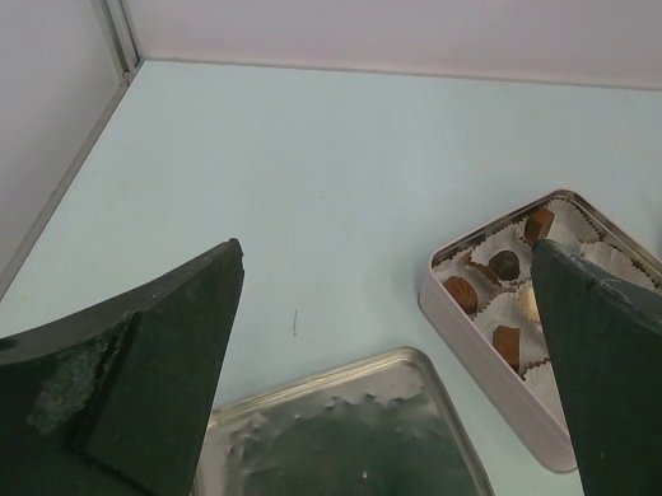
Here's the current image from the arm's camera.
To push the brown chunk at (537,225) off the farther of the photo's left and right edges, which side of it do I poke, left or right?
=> right
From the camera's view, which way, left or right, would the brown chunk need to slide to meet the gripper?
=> left
